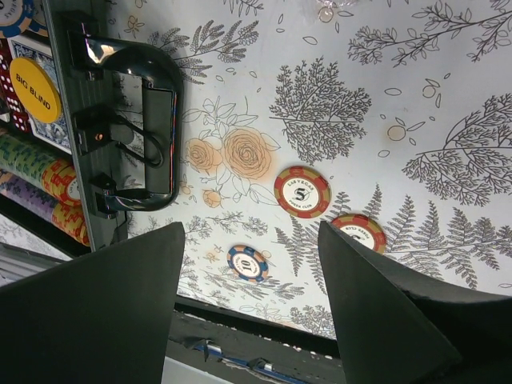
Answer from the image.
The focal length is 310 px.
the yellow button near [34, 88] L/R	left
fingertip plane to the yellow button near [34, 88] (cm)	12.5
